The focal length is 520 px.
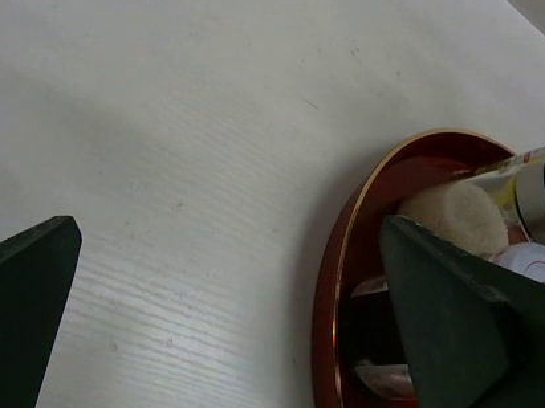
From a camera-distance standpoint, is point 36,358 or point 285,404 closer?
point 36,358

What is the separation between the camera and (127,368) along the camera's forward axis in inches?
8.15

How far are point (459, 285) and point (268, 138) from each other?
0.646ft

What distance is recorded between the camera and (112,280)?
21.3 centimetres

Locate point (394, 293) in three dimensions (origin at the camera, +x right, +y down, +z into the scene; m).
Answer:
(0.032, 0.024, 0.141)

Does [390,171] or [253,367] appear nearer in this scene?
[253,367]

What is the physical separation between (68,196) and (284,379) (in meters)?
0.130

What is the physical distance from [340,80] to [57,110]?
0.607 ft

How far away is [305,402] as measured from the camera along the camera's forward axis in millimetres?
252

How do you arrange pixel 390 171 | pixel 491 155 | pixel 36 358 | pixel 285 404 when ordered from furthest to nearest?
pixel 491 155 → pixel 390 171 → pixel 285 404 → pixel 36 358

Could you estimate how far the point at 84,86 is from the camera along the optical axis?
0.750ft

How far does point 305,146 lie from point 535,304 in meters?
0.223

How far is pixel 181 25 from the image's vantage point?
27.1 cm

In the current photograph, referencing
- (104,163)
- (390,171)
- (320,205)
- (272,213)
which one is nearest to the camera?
(104,163)

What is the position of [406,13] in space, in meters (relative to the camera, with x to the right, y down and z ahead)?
(0.106, -0.152, 0.408)

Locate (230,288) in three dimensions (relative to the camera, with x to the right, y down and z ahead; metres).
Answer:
(-0.020, 0.039, 0.245)

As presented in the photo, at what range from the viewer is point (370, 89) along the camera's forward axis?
351 millimetres

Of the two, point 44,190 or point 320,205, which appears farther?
point 320,205

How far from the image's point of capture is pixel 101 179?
222mm

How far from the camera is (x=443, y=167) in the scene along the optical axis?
365mm

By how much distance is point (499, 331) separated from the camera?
0.275 feet

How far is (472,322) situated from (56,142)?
18.1 cm

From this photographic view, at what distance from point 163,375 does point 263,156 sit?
122 millimetres
